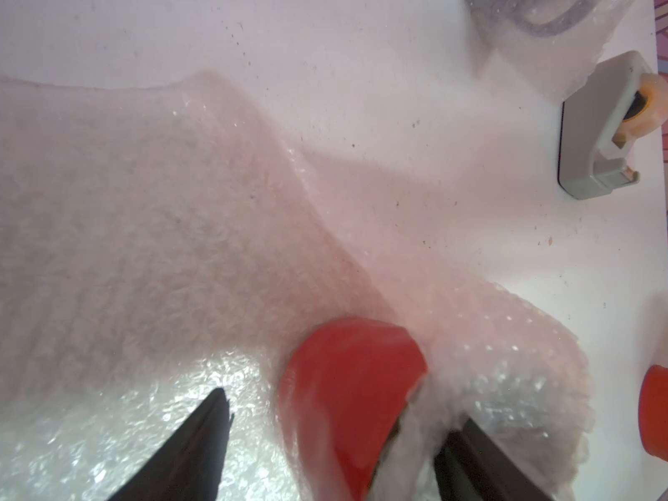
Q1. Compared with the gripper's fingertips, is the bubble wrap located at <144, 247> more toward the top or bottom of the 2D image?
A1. The bubble wrap located at <144, 247> is closer to the top edge than the gripper's fingertips.

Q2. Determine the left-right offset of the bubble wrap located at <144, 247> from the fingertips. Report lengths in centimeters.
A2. About 7.7 centimeters to the left, I think.

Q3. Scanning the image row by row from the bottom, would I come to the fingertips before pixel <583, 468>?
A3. No.

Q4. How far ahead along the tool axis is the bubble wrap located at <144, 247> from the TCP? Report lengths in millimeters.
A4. Something like 45 millimeters.

